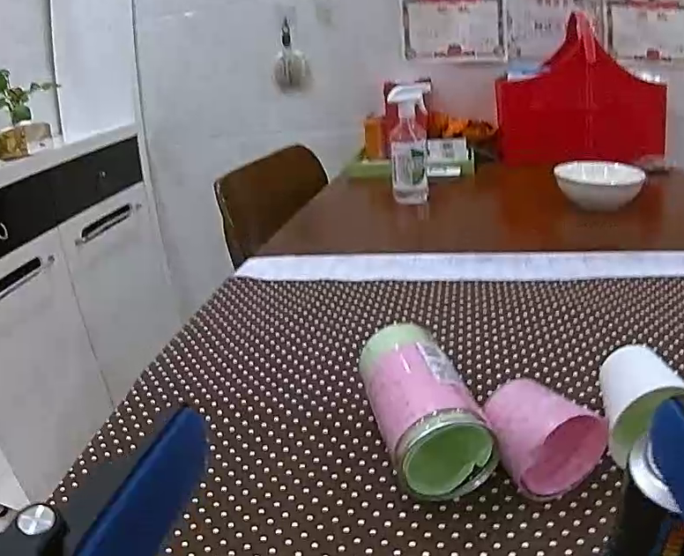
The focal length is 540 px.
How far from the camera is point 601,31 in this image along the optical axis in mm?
1216

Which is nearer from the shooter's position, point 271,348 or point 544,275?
point 271,348

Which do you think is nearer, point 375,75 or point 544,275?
point 544,275

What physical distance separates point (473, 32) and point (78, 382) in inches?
55.52

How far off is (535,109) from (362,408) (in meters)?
0.99

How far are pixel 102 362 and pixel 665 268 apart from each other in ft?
4.61

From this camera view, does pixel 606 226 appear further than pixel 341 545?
Yes

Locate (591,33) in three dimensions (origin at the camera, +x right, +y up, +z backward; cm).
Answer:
(55.5, 56.3, -105.5)

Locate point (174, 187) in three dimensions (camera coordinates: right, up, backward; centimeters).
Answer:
(-54.9, 28.4, -168.4)

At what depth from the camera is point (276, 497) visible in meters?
0.36

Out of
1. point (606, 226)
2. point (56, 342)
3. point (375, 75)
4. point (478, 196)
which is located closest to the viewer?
point (606, 226)

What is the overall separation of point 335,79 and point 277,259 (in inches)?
33.08

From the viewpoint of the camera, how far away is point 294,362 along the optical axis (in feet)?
1.71

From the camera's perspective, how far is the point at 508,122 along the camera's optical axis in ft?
3.98

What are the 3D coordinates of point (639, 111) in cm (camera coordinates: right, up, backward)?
(69.5, 39.5, -110.1)

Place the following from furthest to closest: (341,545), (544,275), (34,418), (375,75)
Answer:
(375,75), (34,418), (544,275), (341,545)

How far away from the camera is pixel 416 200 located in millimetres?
995

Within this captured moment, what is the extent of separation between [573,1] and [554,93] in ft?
1.07

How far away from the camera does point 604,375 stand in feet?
1.23

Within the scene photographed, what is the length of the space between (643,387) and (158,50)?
1630mm

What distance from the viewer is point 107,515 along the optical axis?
0.252ft

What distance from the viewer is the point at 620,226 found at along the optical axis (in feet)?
2.55

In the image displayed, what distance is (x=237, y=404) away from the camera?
0.46 m
